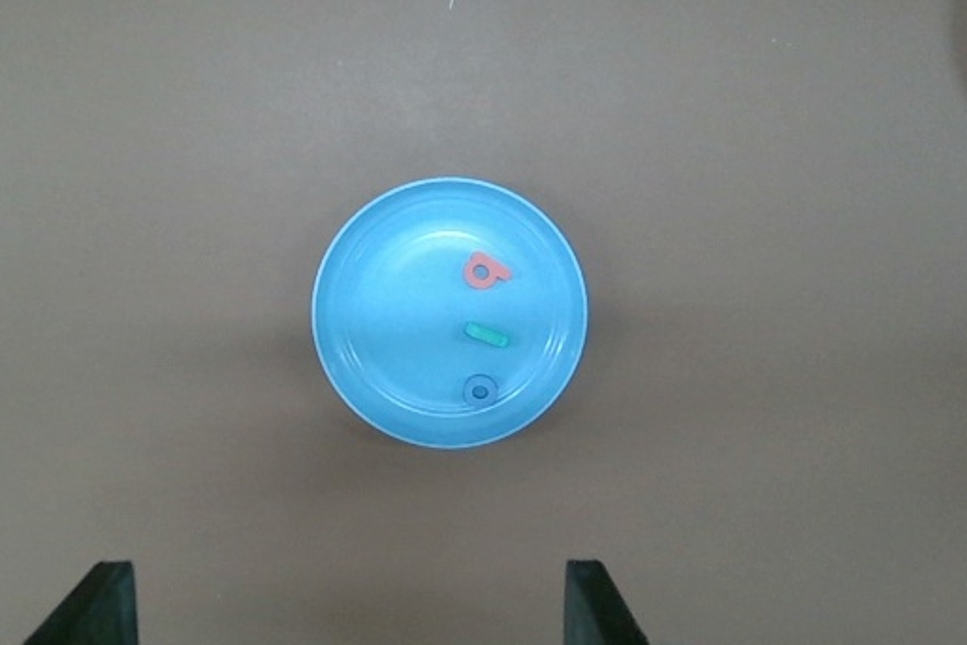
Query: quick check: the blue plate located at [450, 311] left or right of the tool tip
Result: right
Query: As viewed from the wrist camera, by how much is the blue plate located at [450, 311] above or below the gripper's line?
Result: up: 2.2cm
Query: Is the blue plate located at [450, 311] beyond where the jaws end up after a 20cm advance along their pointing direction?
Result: yes
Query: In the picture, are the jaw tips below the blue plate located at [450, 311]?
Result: yes
